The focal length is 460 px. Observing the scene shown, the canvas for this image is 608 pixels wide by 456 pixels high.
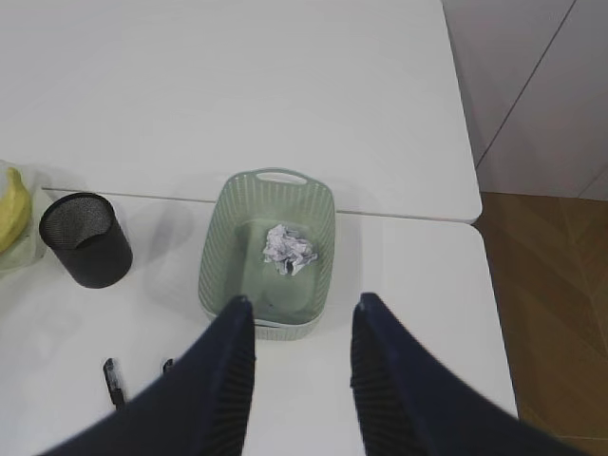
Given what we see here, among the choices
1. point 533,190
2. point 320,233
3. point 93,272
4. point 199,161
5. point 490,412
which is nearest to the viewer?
point 490,412

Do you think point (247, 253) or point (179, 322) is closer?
point (179, 322)

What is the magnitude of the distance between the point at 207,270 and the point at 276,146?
0.28 meters

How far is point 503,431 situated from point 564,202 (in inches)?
68.59

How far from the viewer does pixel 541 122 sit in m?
1.32

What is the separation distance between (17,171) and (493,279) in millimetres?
1256

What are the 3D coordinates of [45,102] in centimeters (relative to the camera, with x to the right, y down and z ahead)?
(-44.2, -18.3, 79.6)

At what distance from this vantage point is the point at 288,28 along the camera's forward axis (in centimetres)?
95.0

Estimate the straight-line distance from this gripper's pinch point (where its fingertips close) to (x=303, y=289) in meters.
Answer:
0.51

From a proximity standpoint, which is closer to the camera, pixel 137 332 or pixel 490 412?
pixel 490 412

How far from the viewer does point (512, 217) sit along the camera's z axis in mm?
1543

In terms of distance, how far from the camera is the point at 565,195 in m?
1.60

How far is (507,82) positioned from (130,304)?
106.7cm

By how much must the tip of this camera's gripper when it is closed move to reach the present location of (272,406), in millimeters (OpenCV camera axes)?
(-38, 203, 425)

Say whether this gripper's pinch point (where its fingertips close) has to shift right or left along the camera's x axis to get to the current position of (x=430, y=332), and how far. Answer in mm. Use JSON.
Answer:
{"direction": "right", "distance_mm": 163}

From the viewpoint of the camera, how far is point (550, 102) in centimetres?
126.2

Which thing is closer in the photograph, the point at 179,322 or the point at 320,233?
the point at 179,322

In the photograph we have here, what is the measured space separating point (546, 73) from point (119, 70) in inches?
39.65

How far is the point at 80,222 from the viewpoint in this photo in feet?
2.00

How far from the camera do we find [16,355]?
561 millimetres

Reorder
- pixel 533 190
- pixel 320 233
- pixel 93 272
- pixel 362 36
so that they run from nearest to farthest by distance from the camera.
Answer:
pixel 93 272, pixel 320 233, pixel 362 36, pixel 533 190

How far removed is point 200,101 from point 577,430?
1.21m

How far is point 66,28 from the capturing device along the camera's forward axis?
2.979 feet

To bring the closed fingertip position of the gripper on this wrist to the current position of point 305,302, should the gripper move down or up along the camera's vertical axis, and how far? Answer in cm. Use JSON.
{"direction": "down", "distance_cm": 9.7}

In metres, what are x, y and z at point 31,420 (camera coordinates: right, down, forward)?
(-0.306, 0.235, 0.523)

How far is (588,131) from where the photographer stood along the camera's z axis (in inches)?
52.85

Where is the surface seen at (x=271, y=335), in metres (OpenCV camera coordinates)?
(-0.042, 0.152, 0.563)
